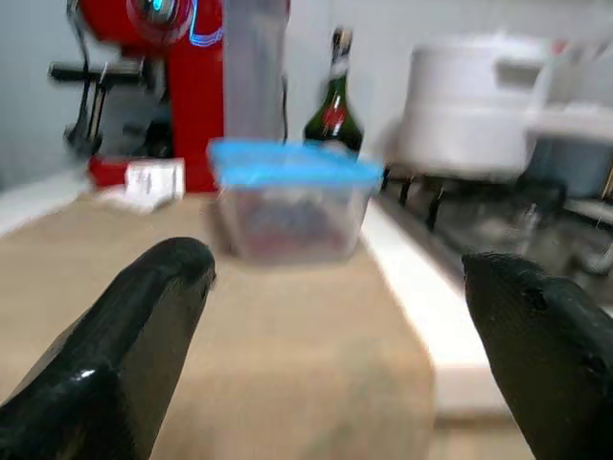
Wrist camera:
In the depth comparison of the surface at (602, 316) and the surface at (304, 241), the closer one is the surface at (602, 316).
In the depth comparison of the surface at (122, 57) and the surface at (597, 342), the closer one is the surface at (597, 342).
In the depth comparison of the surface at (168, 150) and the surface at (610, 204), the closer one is the surface at (168, 150).
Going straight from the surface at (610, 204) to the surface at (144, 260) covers 75cm.
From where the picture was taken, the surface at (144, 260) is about 8cm away.
